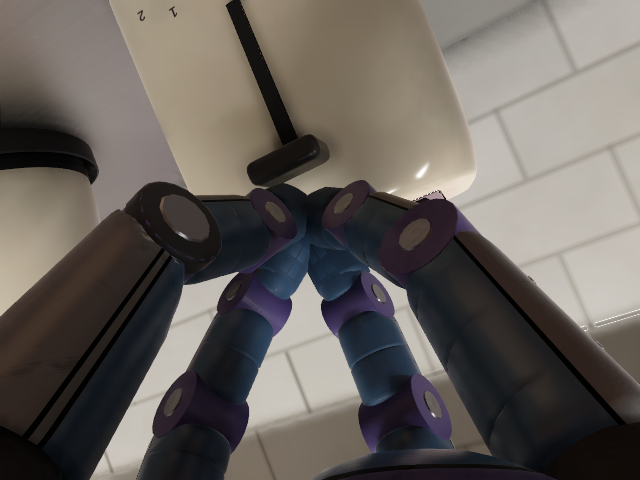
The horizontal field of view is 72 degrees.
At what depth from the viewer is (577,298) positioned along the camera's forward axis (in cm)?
55.4

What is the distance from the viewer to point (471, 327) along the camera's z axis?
2.86 inches

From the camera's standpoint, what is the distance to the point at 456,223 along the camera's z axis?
0.093m

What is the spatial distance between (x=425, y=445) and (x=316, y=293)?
20.86 inches

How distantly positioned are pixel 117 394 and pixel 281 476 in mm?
712

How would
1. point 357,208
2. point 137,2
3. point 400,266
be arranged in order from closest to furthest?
point 400,266
point 357,208
point 137,2

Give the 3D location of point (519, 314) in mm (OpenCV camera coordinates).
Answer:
(31, 12, 69)

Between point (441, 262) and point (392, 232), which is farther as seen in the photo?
point (392, 232)

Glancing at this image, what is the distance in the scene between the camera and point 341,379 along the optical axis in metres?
0.650

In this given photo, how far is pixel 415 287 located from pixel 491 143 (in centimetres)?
53.9

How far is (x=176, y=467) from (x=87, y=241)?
0.071 m

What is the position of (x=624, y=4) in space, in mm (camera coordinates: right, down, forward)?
(358, -277, 522)

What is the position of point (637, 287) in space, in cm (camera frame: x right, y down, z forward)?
(38.2, 5.7, 53.4)

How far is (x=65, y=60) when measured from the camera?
1.038ft

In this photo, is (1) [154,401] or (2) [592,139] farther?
(1) [154,401]

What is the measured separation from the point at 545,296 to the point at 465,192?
53.9 centimetres

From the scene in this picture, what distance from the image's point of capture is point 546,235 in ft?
1.838

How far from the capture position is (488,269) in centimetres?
8.0

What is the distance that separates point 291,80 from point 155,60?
78mm

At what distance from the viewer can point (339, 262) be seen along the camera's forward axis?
0.162 m

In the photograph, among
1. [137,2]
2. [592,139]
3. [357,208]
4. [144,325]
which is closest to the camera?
[144,325]

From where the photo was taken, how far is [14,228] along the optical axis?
0.361 m

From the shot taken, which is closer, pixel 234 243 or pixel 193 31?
pixel 234 243
